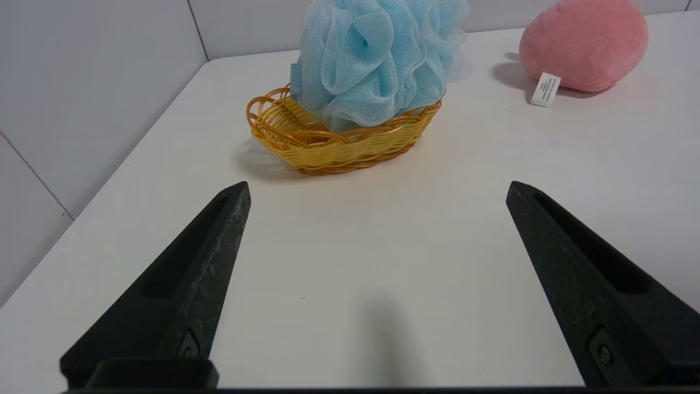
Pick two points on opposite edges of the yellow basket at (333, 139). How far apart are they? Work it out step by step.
True size: about 14.6 cm
Edges: (249, 125), (416, 141)
Apparent size = sqrt((416 - 249)^2 + (141 - 125)^2) = 168 px
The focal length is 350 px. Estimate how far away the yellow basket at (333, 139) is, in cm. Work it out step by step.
Distance from the camera = focal length * true size / apparent size = 350 * 14.6 / 168 = 30.4 cm
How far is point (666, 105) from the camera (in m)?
0.357
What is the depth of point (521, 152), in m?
0.317
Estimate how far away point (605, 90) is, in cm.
39.2
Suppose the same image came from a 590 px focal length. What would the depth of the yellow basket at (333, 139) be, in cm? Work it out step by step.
Distance from the camera = focal length * true size / apparent size = 590 * 14.6 / 168 = 51.3 cm
